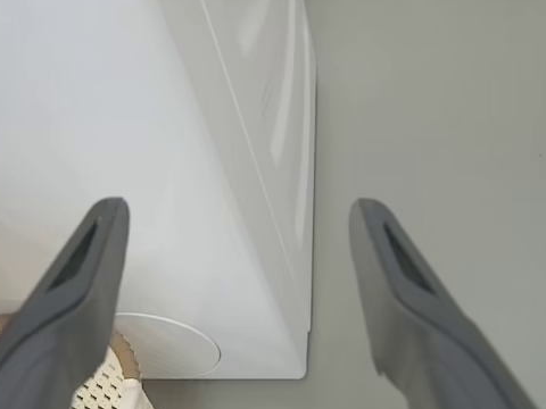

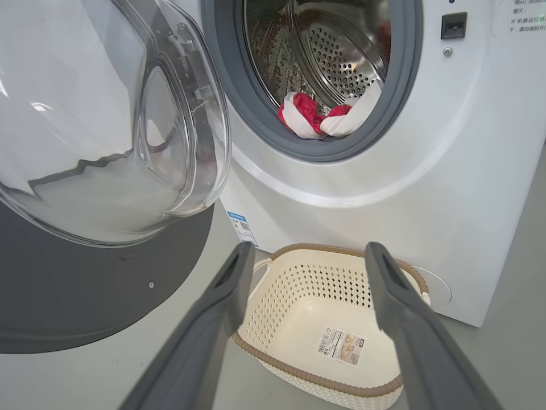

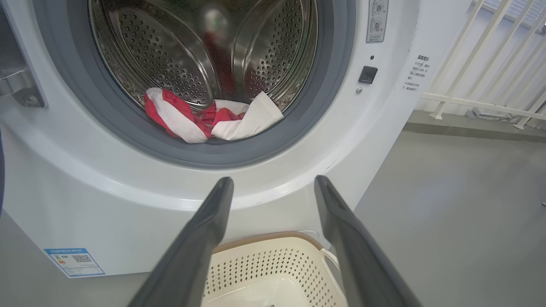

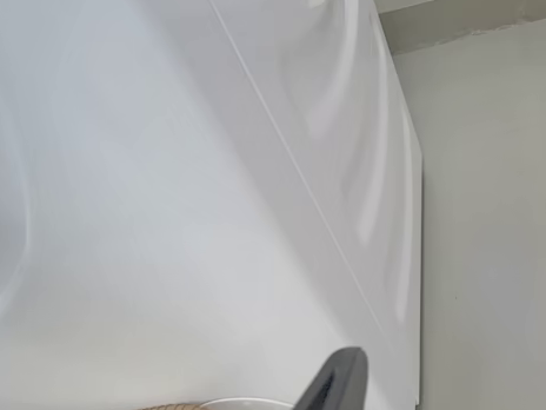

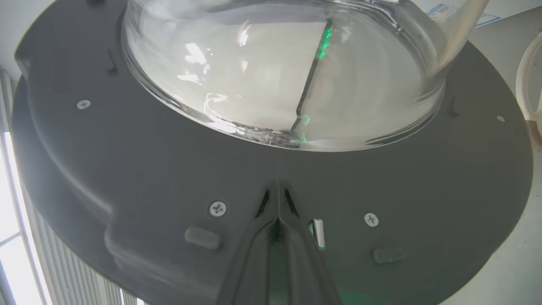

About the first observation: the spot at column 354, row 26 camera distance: 81.2 cm
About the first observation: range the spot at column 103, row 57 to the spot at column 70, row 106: 3.4 cm
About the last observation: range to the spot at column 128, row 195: 10.7 cm
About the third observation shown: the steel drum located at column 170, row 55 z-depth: 52.2 cm
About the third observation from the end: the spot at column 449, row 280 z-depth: 57.5 cm
